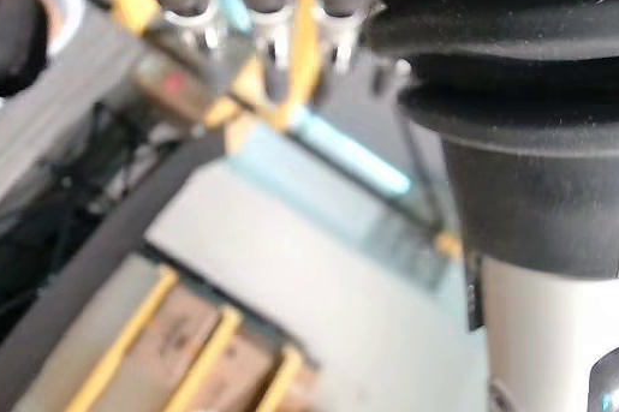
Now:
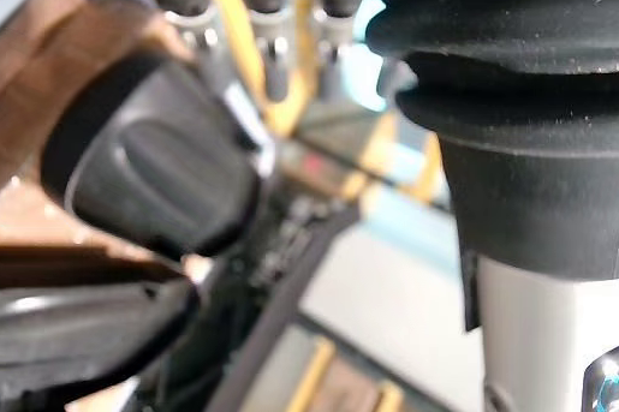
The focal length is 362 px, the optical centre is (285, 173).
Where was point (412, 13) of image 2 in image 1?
on the gripper
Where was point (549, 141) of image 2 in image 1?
on the gripper
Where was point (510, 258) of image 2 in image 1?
on the gripper
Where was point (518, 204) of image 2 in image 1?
on the gripper
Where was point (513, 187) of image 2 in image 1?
on the gripper
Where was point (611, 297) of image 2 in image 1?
on the gripper
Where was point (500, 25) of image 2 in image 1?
on the gripper
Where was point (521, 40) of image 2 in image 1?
on the gripper
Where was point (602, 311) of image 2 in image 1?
on the gripper
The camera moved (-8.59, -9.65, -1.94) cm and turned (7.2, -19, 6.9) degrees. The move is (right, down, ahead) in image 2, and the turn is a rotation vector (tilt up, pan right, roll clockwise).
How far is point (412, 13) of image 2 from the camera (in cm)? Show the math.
In image 1: it moves with the camera, so can't triangulate
Depth by eye ≈ 6.2 cm
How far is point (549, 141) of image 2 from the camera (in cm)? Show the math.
In image 1: it moves with the camera, so can't triangulate
Depth by eye ≈ 5.6 cm
